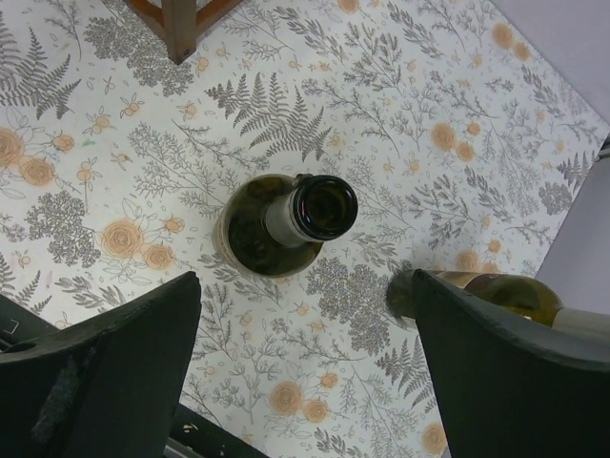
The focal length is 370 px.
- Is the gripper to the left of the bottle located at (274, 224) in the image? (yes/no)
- no
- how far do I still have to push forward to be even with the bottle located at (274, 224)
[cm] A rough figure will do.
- Around 5 centimeters forward.
